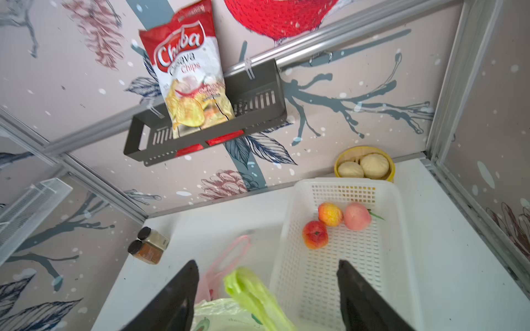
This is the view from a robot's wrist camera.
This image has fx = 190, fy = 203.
Hey, how wide's the peach @ (330, 213)? [centimetres] Digits only.
Answer: 6
the depth at the peach @ (330, 213)? [centimetres] Digits only.
Answer: 50
If you stretched a string from the pink bag @ (210, 280) straight to the white basket @ (376, 250), how long would it be? [centimetres] Digits only.
Answer: 47
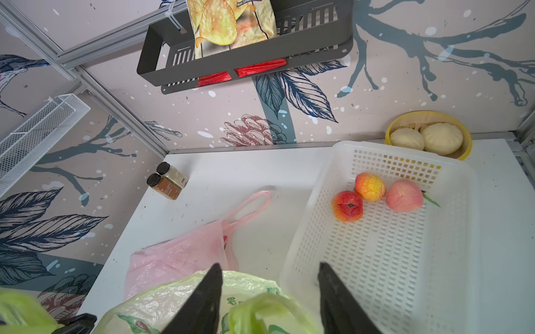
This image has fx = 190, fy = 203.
the depth at the pink bag @ (170, 260)? [centimetres] Digits only.
Answer: 52
If you stretched a string from the peach @ (348, 209) straight to the pink bag @ (170, 260), how long would it be? [centimetres] Digits only.
Answer: 49
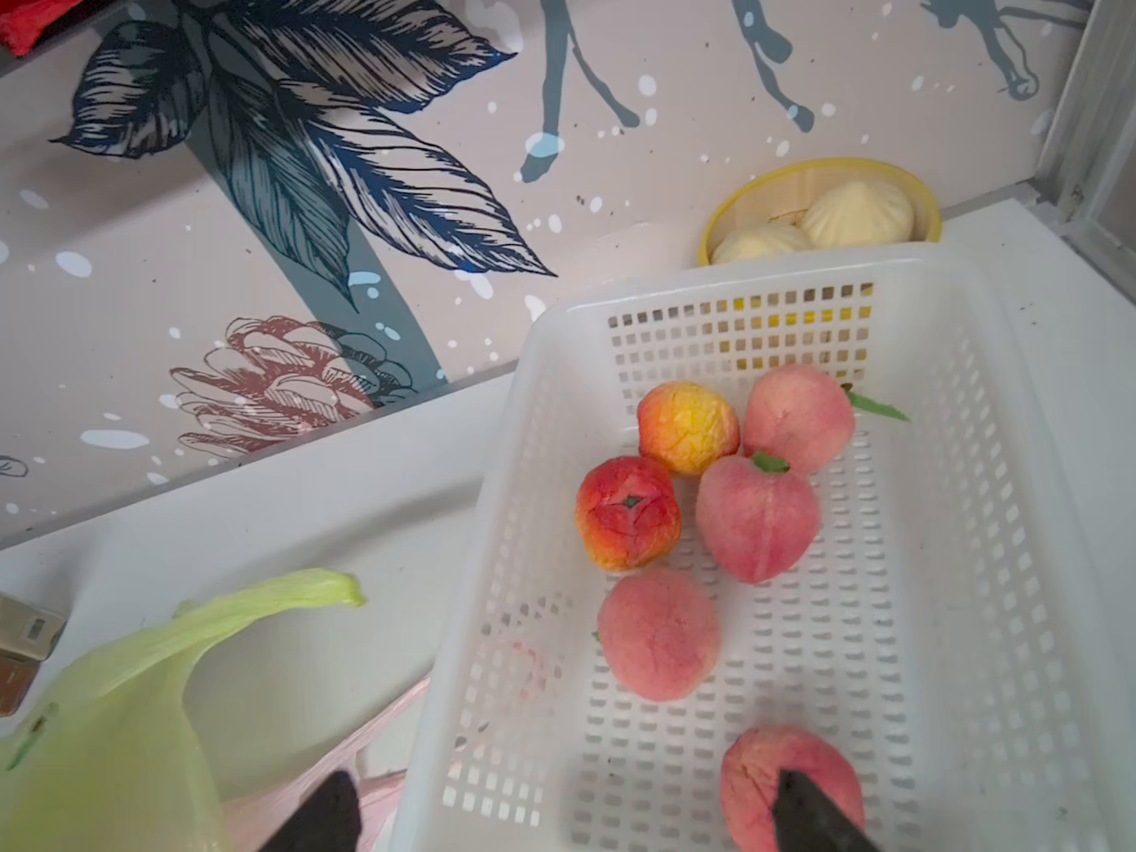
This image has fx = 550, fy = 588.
the depth at the peach @ (658, 627)? [centimetres] Digits only.
Answer: 28
If you stretched a string from the white basket @ (925, 644) straight to the peach @ (658, 627), how long would it be? [centimetres] Digits only.
Answer: 14
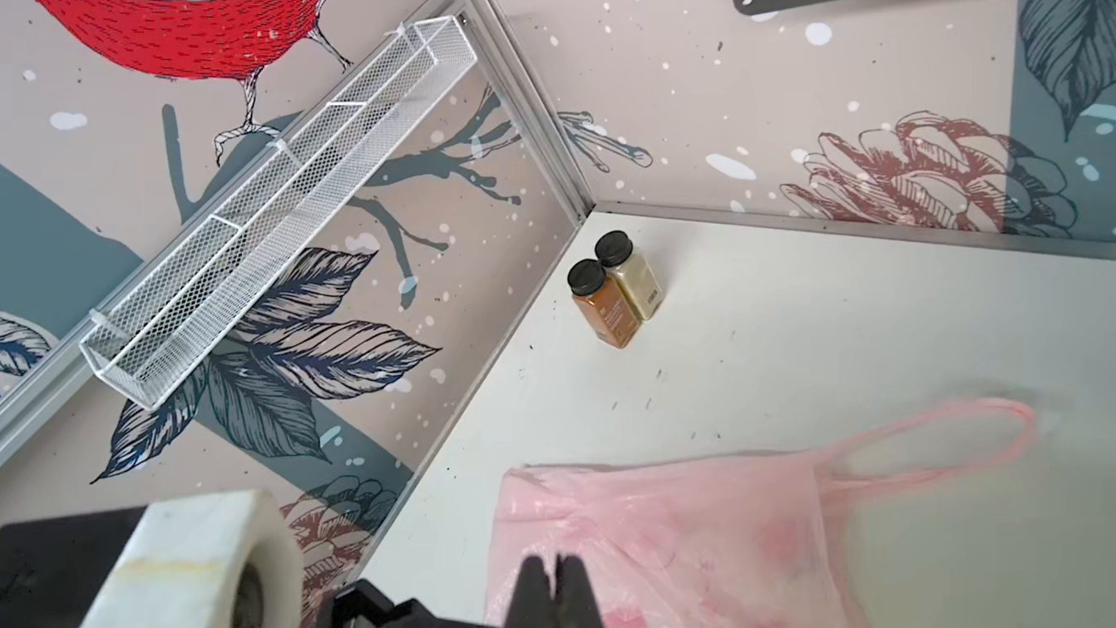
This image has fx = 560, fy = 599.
the depth at the pink bag @ (707, 542)? [centimetres] Digits only.
Answer: 48
If you stretched a string from the white basket @ (158, 330) straight to the pink bag @ (707, 542), how long would it be? [centimetres] Digits only.
Answer: 51
